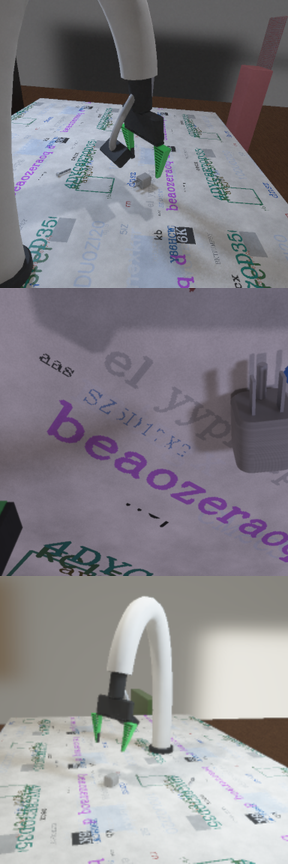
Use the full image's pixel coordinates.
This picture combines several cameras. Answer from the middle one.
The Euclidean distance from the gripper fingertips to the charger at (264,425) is seventy-five millimetres.
